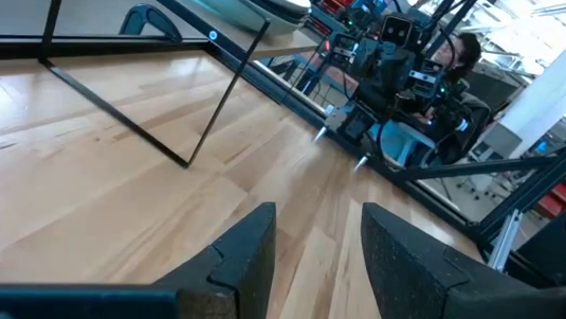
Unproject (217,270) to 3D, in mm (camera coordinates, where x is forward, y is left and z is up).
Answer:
(63, 12, -20)

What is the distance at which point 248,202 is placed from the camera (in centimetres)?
39.0

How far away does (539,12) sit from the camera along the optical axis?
12.709 ft

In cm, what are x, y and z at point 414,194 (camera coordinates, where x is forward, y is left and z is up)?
(74.2, -28.8, -7.6)

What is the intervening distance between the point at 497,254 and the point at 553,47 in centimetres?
448.9

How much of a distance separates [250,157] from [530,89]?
4.147 m

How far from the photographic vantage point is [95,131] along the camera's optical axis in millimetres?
344

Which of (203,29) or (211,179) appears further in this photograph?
(211,179)

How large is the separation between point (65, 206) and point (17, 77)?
0.174 m

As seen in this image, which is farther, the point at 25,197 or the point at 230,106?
the point at 230,106

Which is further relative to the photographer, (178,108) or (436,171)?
(436,171)

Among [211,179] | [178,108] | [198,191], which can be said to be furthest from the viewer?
[178,108]

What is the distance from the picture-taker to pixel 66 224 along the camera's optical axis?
0.247 meters

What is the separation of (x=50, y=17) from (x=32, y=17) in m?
2.423

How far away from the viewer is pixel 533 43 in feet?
12.987

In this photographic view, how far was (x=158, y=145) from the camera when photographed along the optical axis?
1.238 feet

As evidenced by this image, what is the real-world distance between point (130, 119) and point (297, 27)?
223 millimetres

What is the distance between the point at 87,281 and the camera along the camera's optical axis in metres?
0.223

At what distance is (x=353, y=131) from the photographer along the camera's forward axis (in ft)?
2.409

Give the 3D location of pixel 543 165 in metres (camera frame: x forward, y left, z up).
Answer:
(0.669, -0.524, -0.013)

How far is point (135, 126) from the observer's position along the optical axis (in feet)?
1.267

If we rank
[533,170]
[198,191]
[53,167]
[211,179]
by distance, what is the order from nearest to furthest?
1. [53,167]
2. [198,191]
3. [211,179]
4. [533,170]

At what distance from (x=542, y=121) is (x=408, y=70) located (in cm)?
391.2
